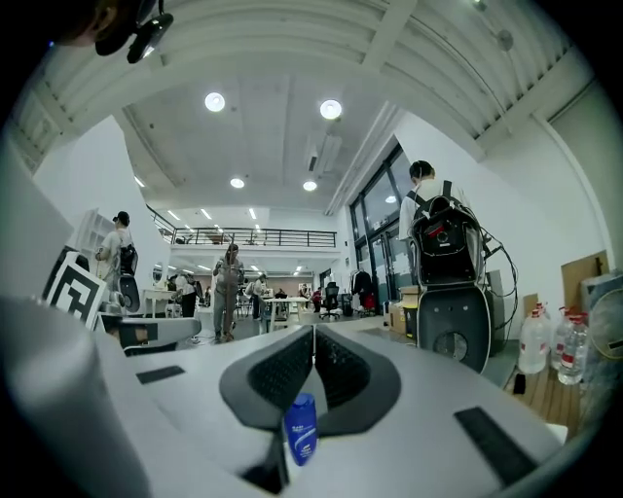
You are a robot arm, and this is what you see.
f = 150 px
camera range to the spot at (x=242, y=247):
5.76 m.
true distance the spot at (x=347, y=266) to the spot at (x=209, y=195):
7.15 m.
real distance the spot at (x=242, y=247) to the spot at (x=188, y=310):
3.23 m.
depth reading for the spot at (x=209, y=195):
5.95 m.
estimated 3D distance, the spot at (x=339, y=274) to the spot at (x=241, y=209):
5.56 m.
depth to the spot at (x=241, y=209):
6.56 m.
